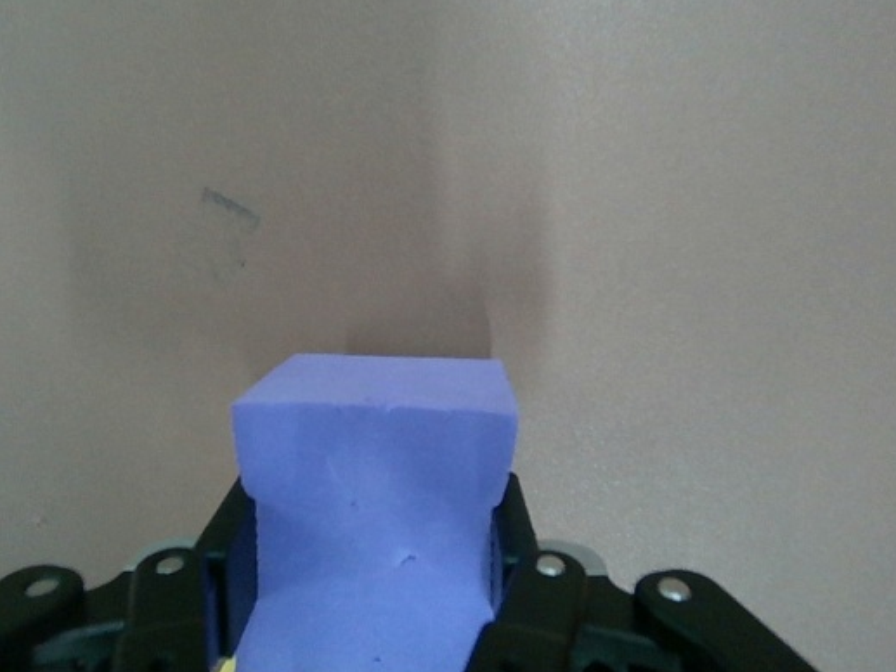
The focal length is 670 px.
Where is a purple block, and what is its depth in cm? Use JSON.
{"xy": [373, 459], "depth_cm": 13.4}
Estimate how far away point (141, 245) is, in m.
0.208
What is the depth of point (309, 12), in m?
0.200
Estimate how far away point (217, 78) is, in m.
0.203
